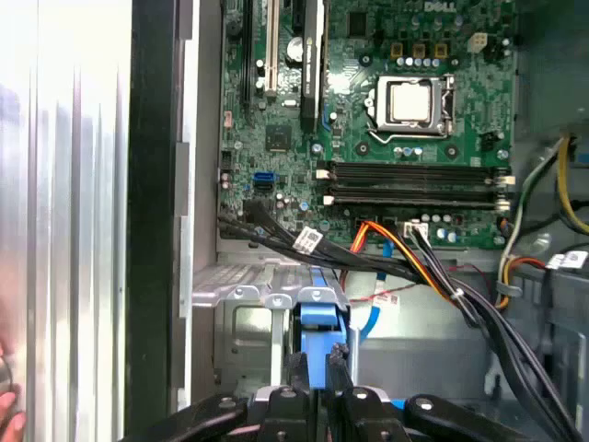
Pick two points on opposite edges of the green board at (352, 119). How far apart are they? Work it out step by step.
Actual size ≈ 24.6 cm
Edge pixels: (224, 115), (512, 124)
Apparent size = √((512 - 224)² + (124 - 115)²) = 288 px
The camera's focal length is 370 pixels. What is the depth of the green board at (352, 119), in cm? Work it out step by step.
Distance from the camera = focal length · actual size / apparent size = 370 · 24.6 / 288 = 31.6 cm
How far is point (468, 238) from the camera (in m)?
0.31
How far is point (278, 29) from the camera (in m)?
0.30
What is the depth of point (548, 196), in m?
0.31
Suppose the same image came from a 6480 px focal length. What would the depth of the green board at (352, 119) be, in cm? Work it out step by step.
Distance from the camera = focal length · actual size / apparent size = 6480 · 24.6 / 288 = 553.5 cm
